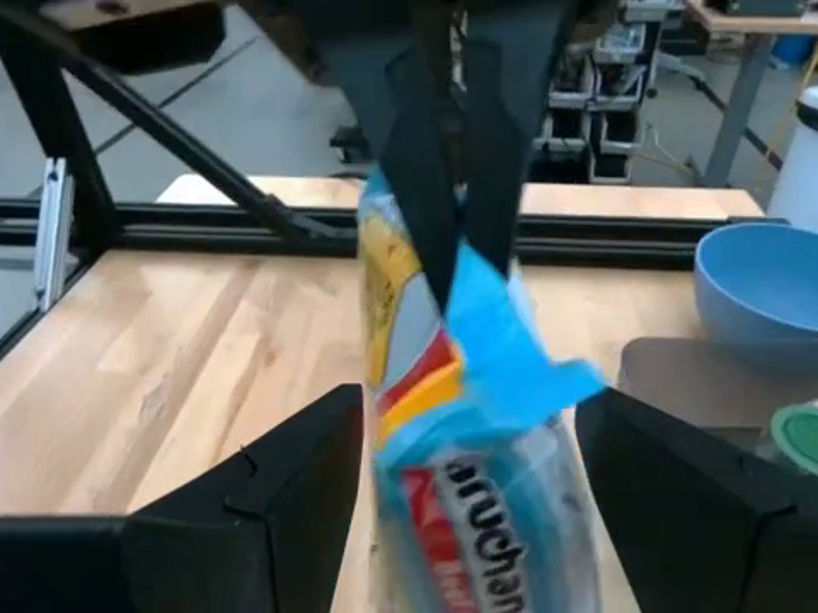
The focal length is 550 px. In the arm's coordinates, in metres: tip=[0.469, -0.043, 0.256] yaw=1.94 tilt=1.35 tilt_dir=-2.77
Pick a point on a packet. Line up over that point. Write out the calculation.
Packet: pixel (483, 499)
Spot straight below the gripper: (468, 402)
Offset right in the image ≈ 0.000 m
Offset up in the image ≈ -0.024 m
Image right, in the arm's axes = (cos(yaw), sin(yaw)) = (cos(1.94), sin(1.94)) = (-0.361, 0.933)
Image up, in the arm's axes = (-sin(yaw), cos(yaw)) = (-0.933, -0.361)
Move = offset right · image right + offset up · image up = 0.000 · (-0.361, 0.933) + (-0.024) · (-0.933, -0.361) = (0.022, 0.009) m
New position = tip + move = (0.469, -0.043) + (0.022, 0.009) = (0.491, -0.034) m
Distance to move = √(0.022² + 0.009²) = 0.024 m
Lined up already (within 0.02 m)? 0.024 ≥ 0.02, so no
